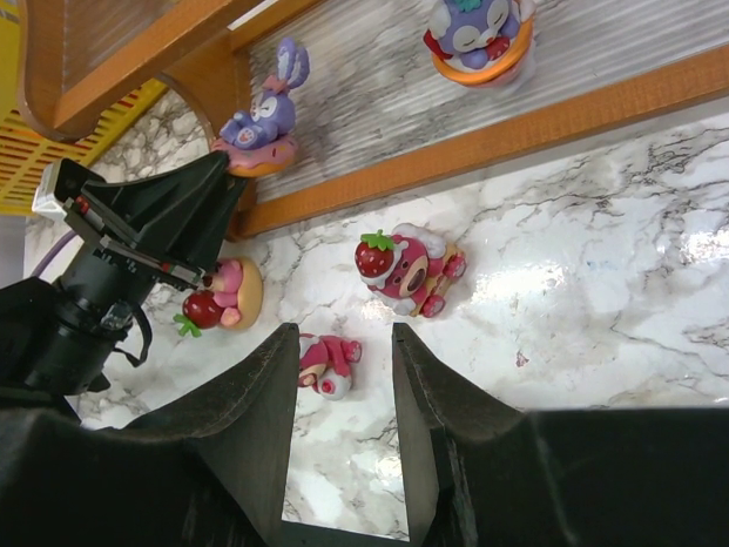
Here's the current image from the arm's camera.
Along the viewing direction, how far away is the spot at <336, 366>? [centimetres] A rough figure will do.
Close to 30 centimetres.
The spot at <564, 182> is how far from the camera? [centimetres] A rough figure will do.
The spot at <564, 182> sits about 26 centimetres away.
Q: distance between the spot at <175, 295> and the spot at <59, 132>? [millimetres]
About 212 millimetres apart.
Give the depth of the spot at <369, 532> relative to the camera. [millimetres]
It's about 305 millimetres away.
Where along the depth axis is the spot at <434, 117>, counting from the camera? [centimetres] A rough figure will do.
31 centimetres or so.
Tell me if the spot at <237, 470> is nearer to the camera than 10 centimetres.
yes
